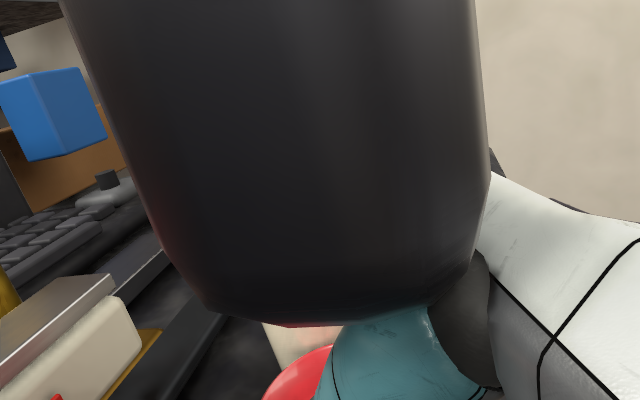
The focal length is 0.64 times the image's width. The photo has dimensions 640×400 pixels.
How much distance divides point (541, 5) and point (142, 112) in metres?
1.82

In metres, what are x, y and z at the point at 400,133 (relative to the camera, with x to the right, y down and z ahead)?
(0.013, -0.010, 0.065)

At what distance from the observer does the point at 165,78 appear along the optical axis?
0.07 meters

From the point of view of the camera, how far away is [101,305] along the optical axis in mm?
254

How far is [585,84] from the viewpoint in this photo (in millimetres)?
1596

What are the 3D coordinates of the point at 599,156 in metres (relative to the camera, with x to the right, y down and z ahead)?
(1.131, -0.176, 1.687)

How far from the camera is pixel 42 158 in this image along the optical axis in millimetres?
1148

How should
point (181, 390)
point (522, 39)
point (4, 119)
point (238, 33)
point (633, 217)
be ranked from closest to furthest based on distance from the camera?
point (238, 33) → point (181, 390) → point (522, 39) → point (633, 217) → point (4, 119)

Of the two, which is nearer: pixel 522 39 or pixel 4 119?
pixel 522 39

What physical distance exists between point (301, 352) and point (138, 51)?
24.0 centimetres

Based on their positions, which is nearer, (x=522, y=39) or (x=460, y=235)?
(x=460, y=235)

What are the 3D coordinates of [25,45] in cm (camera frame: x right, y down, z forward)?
(-145.5, -76.3, 205.9)

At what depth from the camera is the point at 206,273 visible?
0.271ft

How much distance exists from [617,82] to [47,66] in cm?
254.1

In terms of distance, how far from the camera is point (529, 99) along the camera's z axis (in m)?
1.66

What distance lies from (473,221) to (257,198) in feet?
0.13

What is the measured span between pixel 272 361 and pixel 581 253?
29.7cm

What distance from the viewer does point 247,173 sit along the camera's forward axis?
0.07 m

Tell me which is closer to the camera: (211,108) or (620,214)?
(211,108)

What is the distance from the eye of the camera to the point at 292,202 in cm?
6.9

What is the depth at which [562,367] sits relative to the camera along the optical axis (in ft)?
0.22

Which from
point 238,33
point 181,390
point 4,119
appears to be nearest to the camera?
point 238,33

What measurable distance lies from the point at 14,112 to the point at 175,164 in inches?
51.84
